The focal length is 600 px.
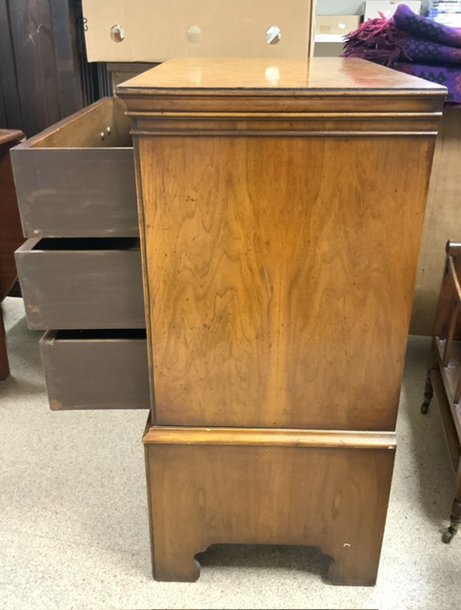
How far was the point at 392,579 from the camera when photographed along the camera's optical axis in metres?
1.11

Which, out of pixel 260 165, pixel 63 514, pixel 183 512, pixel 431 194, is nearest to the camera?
pixel 260 165

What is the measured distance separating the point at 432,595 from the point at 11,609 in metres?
0.75

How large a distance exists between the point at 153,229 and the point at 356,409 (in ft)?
1.41

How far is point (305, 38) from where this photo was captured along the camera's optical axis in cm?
141

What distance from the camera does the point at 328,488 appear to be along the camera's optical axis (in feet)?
3.33

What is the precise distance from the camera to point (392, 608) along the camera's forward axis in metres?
1.05

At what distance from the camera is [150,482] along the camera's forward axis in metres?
1.02

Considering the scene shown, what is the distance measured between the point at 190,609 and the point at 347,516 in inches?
12.6

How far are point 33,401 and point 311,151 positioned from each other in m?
1.20

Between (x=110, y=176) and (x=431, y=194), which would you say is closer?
(x=110, y=176)

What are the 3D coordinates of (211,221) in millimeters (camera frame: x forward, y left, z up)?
(842, 26, 118)

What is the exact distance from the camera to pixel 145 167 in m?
0.81

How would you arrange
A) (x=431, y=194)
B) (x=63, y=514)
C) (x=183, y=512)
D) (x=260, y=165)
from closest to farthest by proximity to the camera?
1. (x=260, y=165)
2. (x=183, y=512)
3. (x=63, y=514)
4. (x=431, y=194)

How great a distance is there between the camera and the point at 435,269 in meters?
1.68

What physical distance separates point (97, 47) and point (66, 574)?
3.87ft

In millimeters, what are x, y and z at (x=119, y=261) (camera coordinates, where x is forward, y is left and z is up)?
(949, 176, 69)

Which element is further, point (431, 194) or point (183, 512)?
point (431, 194)

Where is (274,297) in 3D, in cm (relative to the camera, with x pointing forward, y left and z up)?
(89, -7, 1)

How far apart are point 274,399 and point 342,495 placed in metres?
0.22

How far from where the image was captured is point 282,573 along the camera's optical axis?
112cm

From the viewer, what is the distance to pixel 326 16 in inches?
125

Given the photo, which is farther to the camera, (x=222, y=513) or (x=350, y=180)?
(x=222, y=513)
